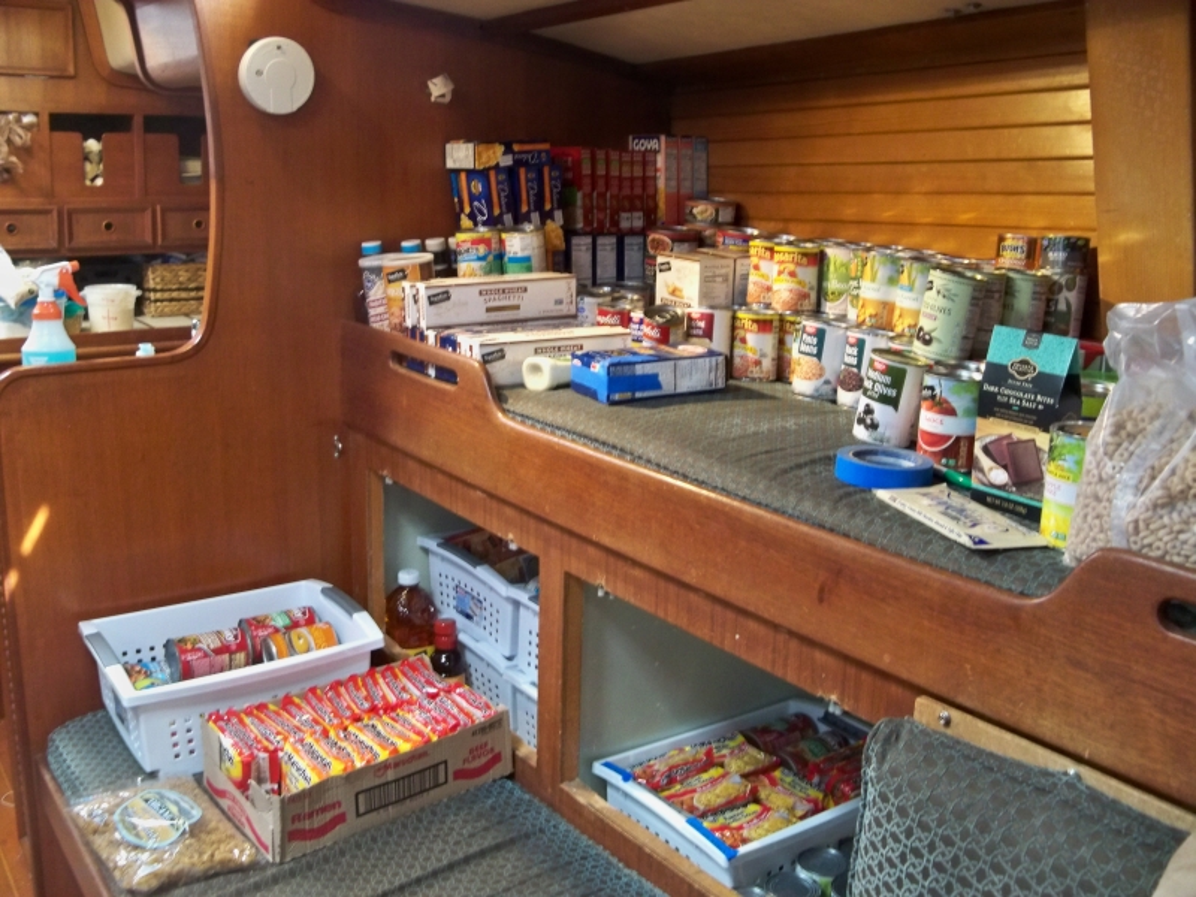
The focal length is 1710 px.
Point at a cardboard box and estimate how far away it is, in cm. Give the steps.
Position in the image: (361, 791)
Endpoints: (232, 818), (510, 755)
Span in the image = √((510 - 232)² + (818 - 755)²) = 285 px
True span ≈ 34.1 cm
Distance = focal length × true span / span in the image = 1710 × 34.1 / 285 = 204.6 cm
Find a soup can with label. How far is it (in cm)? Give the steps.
Position in the image: (950, 416)
Endpoints: (947, 470), (951, 365)
Span in the image = √((951 - 947)² + (470 - 365)²) = 105 px
True span ≈ 10.7 cm
Distance = focal length × true span / span in the image = 1710 × 10.7 / 105 = 174.3 cm
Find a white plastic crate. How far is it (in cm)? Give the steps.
Position in the image: (193, 700)
Endpoints: (103, 703), (370, 616)
Span in the image = √((370 - 103)² + (703 - 616)²) = 281 px
True span ≈ 37.1 cm
Distance = focal length × true span / span in the image = 1710 × 37.1 / 281 = 225.8 cm
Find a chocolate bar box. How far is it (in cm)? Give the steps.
Position in the image: (1021, 416)
Endpoints: (1000, 510), (1039, 334)
Span in the image = √((1039 - 1000)² + (510 - 334)²) = 180 px
True span ≈ 17.6 cm
Distance = focal length × true span / span in the image = 1710 × 17.6 / 180 = 167.2 cm
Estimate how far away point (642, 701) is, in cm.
215.3
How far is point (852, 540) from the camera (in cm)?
161.7
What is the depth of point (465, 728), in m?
2.115
